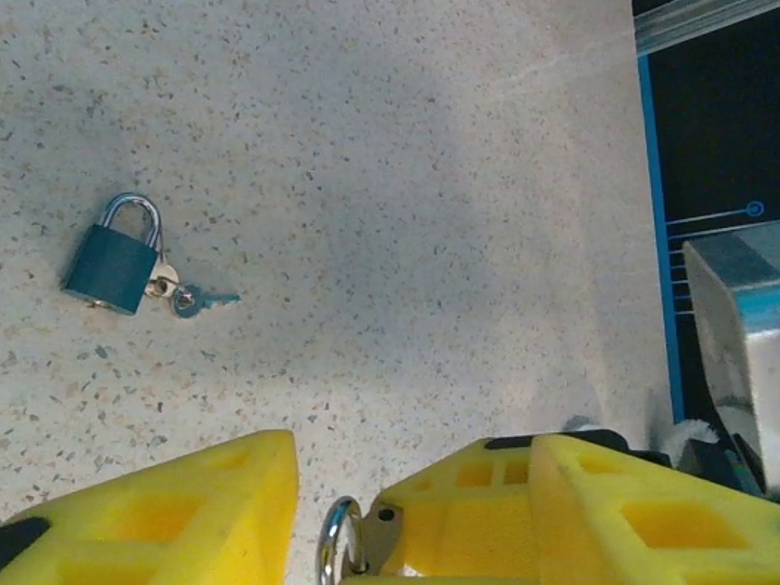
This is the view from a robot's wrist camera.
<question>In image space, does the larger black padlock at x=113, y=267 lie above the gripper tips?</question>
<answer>Yes.</answer>
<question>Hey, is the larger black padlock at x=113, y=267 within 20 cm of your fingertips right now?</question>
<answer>Yes.</answer>
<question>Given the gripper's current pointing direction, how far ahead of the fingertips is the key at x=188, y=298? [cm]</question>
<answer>12.0</answer>
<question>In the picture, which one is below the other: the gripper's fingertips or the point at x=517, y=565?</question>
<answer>The point at x=517, y=565.</answer>
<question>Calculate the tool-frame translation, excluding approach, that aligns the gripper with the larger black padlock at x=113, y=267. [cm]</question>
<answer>left: 10.2; down: 2.0</answer>
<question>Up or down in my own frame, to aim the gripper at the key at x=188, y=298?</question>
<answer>down</answer>
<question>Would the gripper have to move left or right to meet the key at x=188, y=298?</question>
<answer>left</answer>
